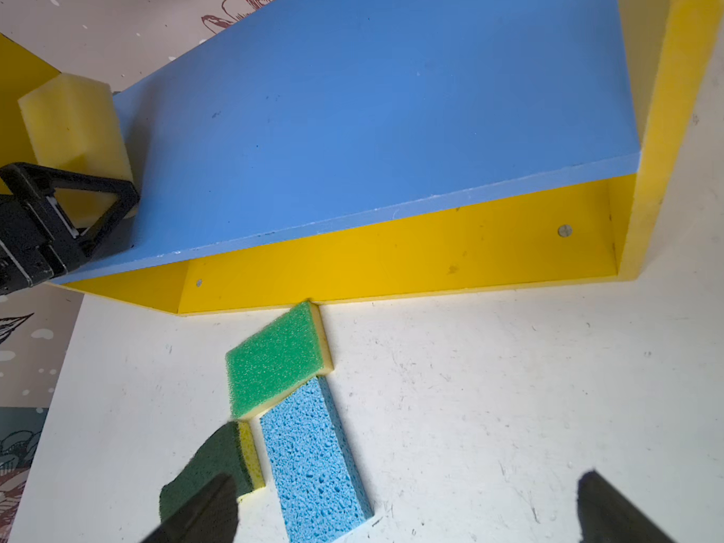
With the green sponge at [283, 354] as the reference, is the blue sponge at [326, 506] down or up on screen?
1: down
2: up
1
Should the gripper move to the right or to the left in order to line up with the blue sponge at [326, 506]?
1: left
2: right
1
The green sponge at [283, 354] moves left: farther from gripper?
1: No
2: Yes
2
